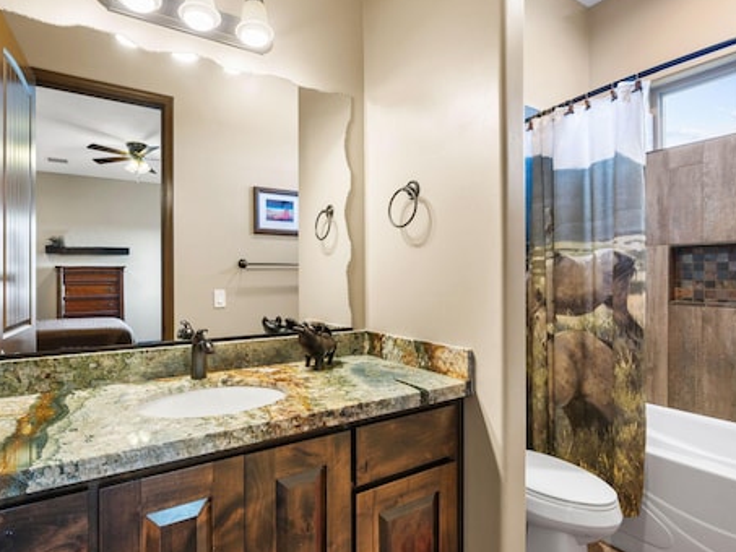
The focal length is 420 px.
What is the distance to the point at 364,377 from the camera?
53.6 inches

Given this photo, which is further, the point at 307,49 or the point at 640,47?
the point at 640,47

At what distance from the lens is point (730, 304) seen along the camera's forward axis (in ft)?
7.97

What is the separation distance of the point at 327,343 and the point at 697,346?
2239 mm

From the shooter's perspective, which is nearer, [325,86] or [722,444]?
[325,86]

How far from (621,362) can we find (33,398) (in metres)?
2.28

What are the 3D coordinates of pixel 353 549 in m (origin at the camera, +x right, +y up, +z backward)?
(-0.04, -0.72, -1.08)

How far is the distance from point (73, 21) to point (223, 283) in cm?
92

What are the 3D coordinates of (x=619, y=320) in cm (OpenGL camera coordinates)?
(115, -21, -205)

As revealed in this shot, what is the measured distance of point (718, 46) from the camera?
1.98 metres

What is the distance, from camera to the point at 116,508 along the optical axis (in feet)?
2.39

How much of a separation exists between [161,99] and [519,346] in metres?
1.42

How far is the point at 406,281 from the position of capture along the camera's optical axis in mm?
1607

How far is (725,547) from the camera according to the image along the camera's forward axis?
1.76 metres

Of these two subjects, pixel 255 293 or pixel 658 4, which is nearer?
pixel 255 293

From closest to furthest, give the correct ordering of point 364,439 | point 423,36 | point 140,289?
1. point 364,439
2. point 140,289
3. point 423,36

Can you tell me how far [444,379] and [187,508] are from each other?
836mm

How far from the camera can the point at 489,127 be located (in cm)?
132

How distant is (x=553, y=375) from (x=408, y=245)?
1.18 m

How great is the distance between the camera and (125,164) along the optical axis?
51.3 inches

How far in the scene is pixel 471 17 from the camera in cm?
138

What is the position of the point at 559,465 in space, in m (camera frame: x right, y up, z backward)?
(0.83, -0.84, -1.93)

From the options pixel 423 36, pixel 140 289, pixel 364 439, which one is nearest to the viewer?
pixel 364 439
